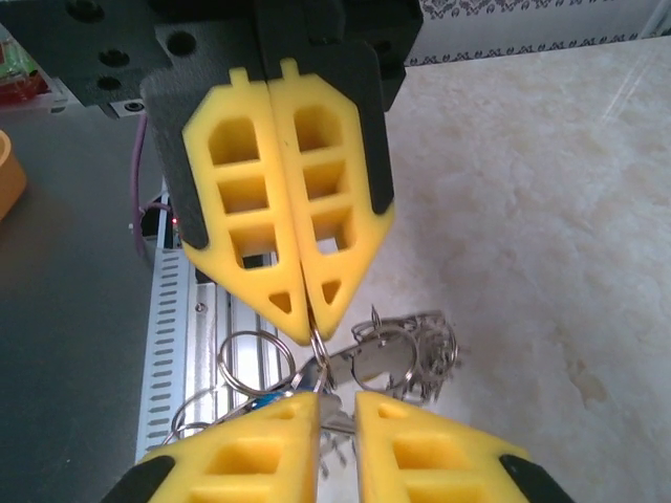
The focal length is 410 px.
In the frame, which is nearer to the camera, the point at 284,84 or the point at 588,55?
the point at 284,84

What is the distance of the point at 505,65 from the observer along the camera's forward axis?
0.648 metres

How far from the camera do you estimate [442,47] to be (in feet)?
2.312

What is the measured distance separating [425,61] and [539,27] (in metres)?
0.201

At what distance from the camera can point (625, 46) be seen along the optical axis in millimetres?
669

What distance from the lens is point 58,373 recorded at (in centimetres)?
39.0

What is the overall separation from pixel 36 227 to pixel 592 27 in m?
0.921

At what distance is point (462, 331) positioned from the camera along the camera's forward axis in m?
0.406

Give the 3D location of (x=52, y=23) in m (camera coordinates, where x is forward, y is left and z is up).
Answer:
(0.086, 0.060, 0.049)

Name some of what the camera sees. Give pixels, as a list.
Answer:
- keyring (404, 357)

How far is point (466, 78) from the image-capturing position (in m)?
0.631

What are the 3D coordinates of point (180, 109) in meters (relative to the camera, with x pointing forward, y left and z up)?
(0.087, 0.033, 0.031)

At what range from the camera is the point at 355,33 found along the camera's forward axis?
4.69 inches

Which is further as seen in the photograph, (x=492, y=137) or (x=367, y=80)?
(x=492, y=137)

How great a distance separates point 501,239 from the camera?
46.5cm

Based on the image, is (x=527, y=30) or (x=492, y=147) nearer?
(x=492, y=147)

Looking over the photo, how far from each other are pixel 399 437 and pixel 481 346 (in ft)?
1.171

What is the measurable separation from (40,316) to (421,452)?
1.564 feet
